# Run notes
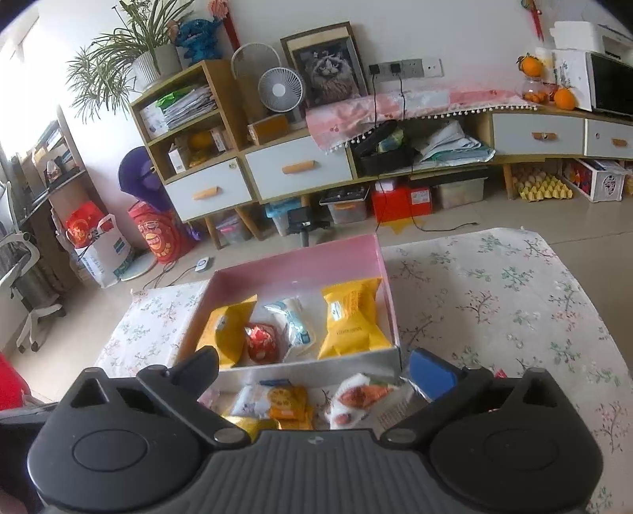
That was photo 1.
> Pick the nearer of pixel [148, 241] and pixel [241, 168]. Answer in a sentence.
Pixel [241, 168] sits closer.
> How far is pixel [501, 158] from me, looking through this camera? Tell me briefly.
Around 87.6 centimetres.
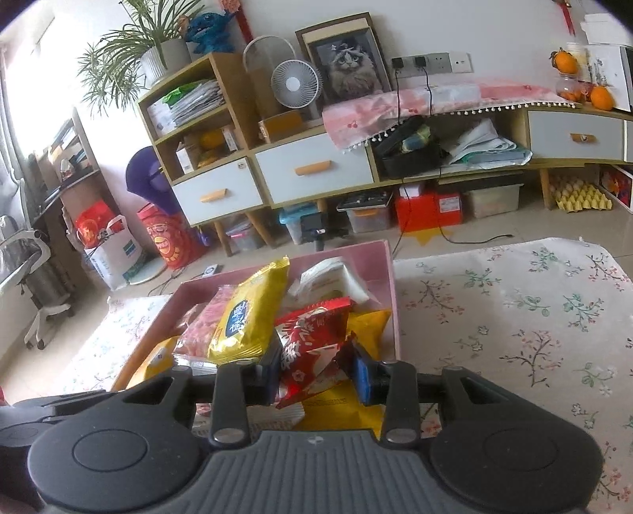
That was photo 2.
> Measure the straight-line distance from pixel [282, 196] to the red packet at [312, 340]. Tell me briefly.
Around 93.6 centimetres, point to point.
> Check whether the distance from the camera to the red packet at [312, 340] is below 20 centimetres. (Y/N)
Y
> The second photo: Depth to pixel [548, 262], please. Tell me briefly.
Depth: 23.8 centimetres.
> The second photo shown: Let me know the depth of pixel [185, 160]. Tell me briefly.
100.3 centimetres or so.
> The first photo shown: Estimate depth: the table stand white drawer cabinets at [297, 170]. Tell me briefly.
About 101.8 centimetres from the camera.
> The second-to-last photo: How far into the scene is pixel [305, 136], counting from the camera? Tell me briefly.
Somewhere near 94.2 centimetres.
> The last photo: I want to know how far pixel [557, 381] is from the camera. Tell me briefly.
Somewhere near 14.6 centimetres.
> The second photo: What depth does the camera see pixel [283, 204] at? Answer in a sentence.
The camera is 102.2 centimetres from pixel [283, 204].
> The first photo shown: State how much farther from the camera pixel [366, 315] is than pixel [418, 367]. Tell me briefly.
Close to 17.0 centimetres.
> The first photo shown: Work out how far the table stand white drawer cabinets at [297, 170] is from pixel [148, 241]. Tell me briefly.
Around 88.5 centimetres, point to point.
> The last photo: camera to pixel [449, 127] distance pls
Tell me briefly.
Approximately 81.8 centimetres.
